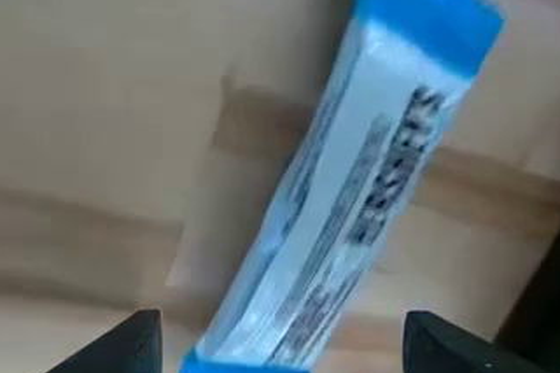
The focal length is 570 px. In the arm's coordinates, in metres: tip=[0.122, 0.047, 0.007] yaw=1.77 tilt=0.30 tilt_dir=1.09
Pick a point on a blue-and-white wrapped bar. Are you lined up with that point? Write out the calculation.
Blue-and-white wrapped bar: at (338, 198)
Going straight down, the gripper lands at: (286, 317)
Error right in the image ≈ 0.009 m
Error up in the image ≈ 0.026 m
Image right, in the arm's axes = (cos(yaw), sin(yaw)) = (cos(1.77), sin(1.77)) = (-0.198, 0.980)
Image up, in the arm's axes = (-sin(yaw), cos(yaw)) = (-0.980, -0.198)
Move = error right × image right + error up × image up = 0.009 × (-0.198, 0.980) + 0.026 × (-0.980, -0.198) = (-0.027, 0.004) m
Target = tip + move = (0.122, 0.047) + (-0.027, 0.004) = (0.095, 0.051) m
Length of the move = √((-0.027)² + 0.004²) = 0.027 m
Lined up (within 0.02 m)? 0.027 ≥ 0.02, so no
